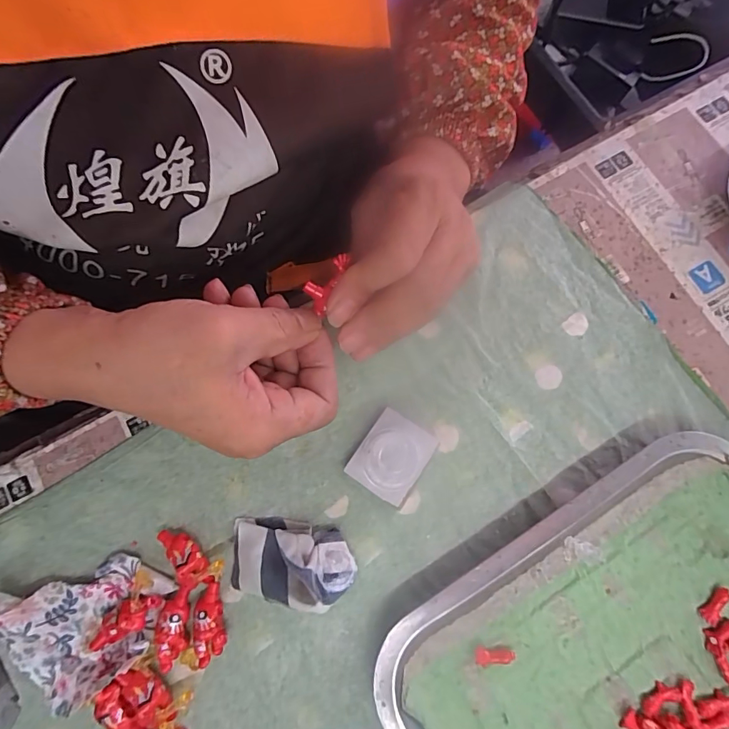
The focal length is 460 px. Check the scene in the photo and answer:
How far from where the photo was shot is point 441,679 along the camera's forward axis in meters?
0.267

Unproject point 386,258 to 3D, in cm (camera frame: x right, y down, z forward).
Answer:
(1.1, -5.2, 22.6)

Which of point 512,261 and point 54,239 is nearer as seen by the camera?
point 54,239

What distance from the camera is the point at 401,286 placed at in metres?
0.231

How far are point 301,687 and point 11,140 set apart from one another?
31.9 cm

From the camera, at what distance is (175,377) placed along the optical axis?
194 millimetres

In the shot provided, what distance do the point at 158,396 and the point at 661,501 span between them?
29.9 cm

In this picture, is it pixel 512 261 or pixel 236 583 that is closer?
pixel 236 583

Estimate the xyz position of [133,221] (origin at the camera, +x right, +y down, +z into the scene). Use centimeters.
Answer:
(-12.8, -8.0, 25.3)

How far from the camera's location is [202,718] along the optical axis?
0.264 meters

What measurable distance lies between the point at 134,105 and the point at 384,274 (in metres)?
0.149

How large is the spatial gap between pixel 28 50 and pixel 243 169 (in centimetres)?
9.5

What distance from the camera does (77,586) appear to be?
10.69 inches

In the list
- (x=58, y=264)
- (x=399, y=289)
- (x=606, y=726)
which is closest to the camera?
(x=399, y=289)

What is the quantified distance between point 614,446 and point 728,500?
0.070m

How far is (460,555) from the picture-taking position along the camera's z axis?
0.283m

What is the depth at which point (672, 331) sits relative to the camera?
0.316 meters

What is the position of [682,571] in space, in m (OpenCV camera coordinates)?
(0.194, 0.126, 0.278)

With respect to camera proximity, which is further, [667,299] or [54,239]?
[667,299]

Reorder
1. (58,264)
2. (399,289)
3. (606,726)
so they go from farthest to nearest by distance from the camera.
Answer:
(58,264) → (606,726) → (399,289)

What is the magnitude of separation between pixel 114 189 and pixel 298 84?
0.115 m

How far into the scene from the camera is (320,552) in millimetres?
270

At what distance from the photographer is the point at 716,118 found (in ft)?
1.158
